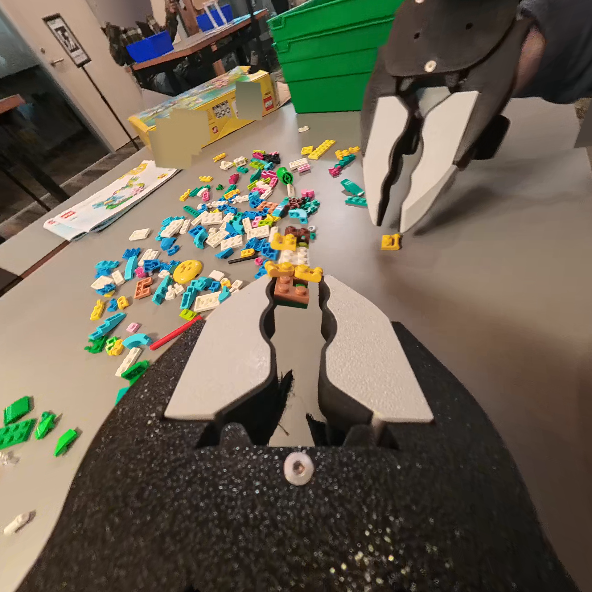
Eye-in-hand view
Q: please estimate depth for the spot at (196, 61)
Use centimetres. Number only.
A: 192.0
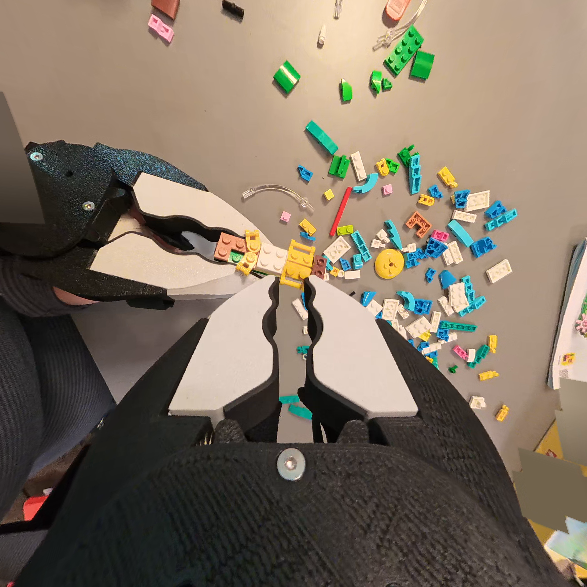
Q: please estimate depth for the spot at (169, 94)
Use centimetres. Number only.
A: 20.3
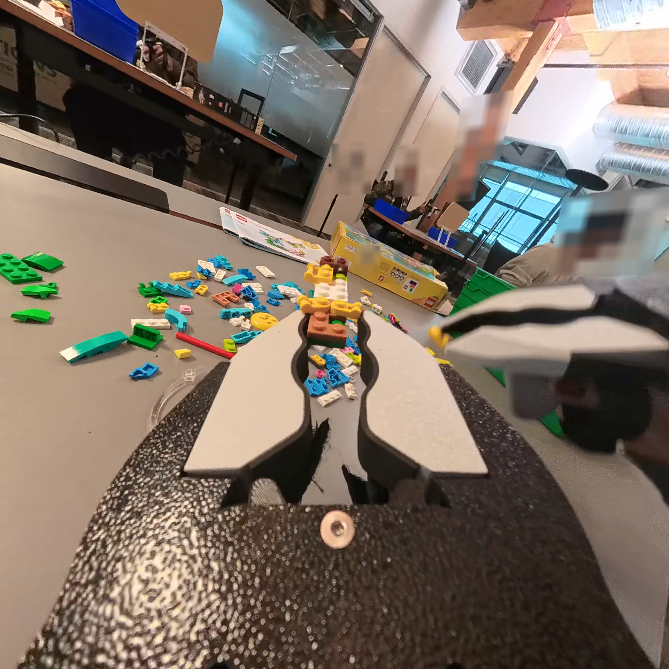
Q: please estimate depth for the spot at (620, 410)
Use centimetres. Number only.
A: 13.7
